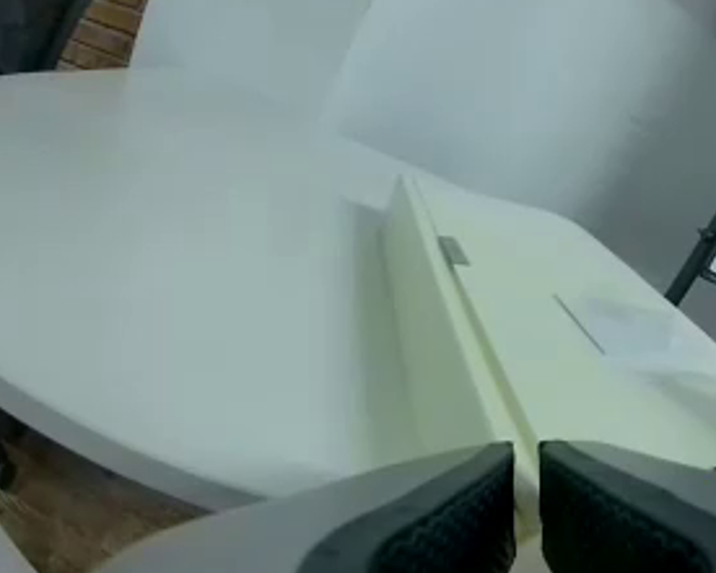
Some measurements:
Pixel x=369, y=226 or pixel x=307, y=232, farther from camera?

My answer is pixel x=369, y=226.

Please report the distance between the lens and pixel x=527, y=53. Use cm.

About 65.5 cm from the camera.

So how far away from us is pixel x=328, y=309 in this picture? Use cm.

Looks like 24.4 cm.

